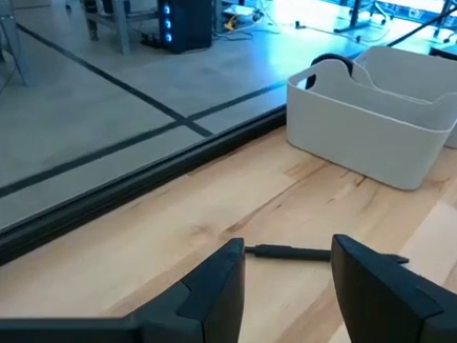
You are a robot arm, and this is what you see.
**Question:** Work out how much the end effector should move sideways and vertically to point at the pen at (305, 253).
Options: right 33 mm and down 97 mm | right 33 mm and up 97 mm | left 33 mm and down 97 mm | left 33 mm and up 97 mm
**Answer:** right 33 mm and down 97 mm

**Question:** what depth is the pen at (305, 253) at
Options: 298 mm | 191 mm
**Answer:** 298 mm

